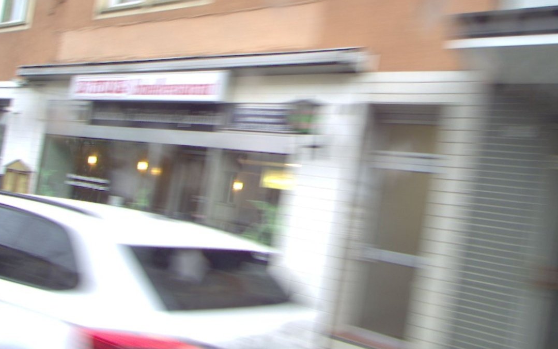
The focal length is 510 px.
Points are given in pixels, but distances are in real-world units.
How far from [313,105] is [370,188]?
48.6 inches

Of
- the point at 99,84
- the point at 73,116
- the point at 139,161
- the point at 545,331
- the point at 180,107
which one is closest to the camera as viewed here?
the point at 545,331

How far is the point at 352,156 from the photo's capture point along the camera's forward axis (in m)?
5.80

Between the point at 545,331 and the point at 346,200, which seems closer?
the point at 545,331

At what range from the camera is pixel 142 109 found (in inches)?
326

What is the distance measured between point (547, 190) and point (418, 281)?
1.58 meters

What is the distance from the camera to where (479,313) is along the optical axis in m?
4.74

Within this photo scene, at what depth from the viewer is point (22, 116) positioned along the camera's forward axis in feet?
34.1

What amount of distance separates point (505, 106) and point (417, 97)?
3.05ft

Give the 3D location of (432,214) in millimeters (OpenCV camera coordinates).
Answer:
(1651, 418, 5391)

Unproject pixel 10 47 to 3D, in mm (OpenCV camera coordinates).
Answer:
(-5621, -2526, 11190)

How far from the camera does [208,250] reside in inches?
107

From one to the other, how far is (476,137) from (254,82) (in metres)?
3.08

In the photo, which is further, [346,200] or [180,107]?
[180,107]

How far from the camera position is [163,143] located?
26.6 feet

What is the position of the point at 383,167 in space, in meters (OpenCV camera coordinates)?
(1.28, -0.07, 6.21)

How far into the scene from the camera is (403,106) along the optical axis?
5862mm

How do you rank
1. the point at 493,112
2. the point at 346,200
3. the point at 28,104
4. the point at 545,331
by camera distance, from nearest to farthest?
the point at 545,331 → the point at 493,112 → the point at 346,200 → the point at 28,104

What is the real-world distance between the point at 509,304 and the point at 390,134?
2.38m

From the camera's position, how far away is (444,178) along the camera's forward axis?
5164mm

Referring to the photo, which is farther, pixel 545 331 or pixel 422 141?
pixel 422 141

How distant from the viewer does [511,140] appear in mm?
4831

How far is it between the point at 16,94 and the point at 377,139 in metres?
7.98
